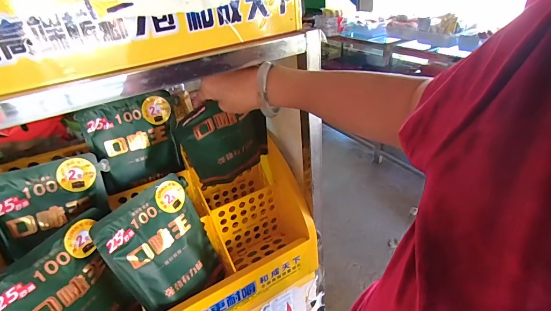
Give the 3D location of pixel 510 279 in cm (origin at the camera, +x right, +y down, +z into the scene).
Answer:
(10.2, 5.4, 13.3)

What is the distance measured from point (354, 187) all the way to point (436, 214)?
5.757 feet

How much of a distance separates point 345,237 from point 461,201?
4.716ft

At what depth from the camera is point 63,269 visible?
42.2 cm

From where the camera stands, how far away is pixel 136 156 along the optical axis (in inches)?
23.20

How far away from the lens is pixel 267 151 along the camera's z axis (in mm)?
630

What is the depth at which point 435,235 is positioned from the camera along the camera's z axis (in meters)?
0.172

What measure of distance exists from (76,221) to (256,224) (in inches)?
12.90

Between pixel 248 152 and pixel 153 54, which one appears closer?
pixel 153 54

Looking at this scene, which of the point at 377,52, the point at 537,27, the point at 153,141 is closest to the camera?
the point at 537,27

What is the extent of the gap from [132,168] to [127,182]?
0.030 metres

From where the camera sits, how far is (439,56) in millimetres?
1614

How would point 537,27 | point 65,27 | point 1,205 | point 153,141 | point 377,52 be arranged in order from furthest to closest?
1. point 377,52
2. point 153,141
3. point 1,205
4. point 65,27
5. point 537,27

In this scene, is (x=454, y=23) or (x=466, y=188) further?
(x=454, y=23)

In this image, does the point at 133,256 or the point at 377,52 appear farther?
the point at 377,52

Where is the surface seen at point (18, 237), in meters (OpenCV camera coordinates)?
(-0.394, 0.125, 0.470)

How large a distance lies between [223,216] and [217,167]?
10.9 cm

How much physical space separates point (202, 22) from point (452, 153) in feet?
0.983

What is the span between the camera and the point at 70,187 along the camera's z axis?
1.650ft

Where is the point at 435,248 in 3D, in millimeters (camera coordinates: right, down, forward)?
(88, 51, 169)

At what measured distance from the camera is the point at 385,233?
5.124ft

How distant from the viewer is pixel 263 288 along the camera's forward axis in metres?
0.573

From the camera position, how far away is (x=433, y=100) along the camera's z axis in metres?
0.233
